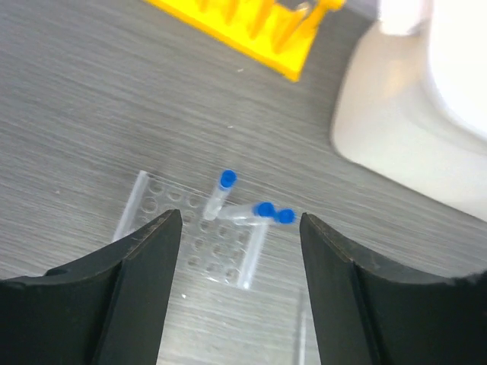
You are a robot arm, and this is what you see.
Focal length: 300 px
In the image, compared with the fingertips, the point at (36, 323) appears lower.
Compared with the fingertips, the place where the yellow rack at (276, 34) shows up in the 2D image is higher.
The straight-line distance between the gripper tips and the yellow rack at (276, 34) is 0.28 m.
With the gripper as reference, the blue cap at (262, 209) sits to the right.
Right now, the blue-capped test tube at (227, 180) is 0.09 m from the gripper tips.
